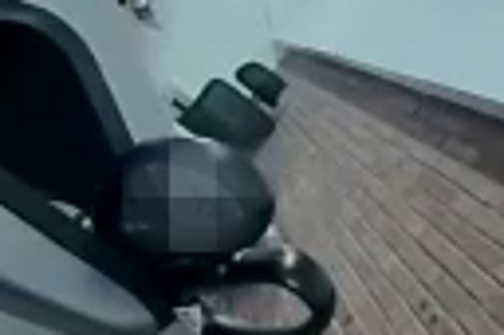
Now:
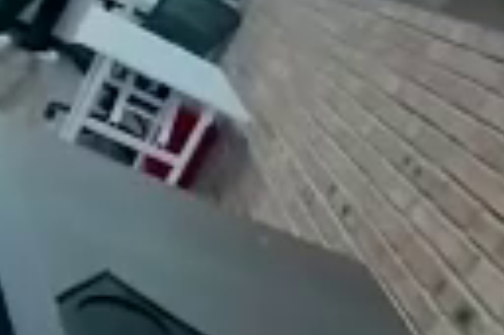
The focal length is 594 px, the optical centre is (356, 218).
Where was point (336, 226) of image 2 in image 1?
out of view
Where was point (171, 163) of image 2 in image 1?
hidden
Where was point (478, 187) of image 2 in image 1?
out of view
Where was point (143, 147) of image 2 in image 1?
hidden
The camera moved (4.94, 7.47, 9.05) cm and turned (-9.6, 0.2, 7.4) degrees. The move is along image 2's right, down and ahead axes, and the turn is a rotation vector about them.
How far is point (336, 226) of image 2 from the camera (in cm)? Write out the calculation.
In image 1: out of view, so can't triangulate
Depth ≈ 137.6 cm
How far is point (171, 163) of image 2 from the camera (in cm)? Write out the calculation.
In image 1: hidden, so can't triangulate
Depth ≈ 192.2 cm
